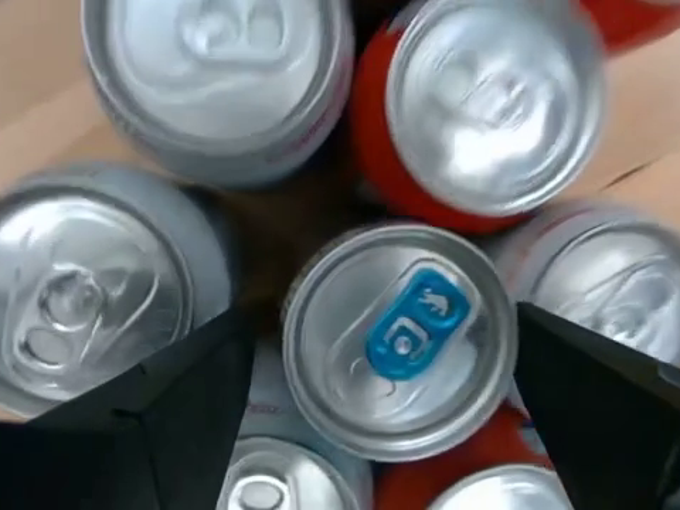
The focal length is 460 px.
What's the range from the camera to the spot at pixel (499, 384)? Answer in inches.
3.9 inches
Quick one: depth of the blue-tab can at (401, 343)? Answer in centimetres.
9.5 centimetres
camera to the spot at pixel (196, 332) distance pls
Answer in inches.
3.5 inches
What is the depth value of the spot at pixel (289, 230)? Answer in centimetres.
22.0 centimetres
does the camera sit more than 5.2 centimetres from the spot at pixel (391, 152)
yes
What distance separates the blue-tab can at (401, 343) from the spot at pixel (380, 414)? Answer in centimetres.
1.6 centimetres
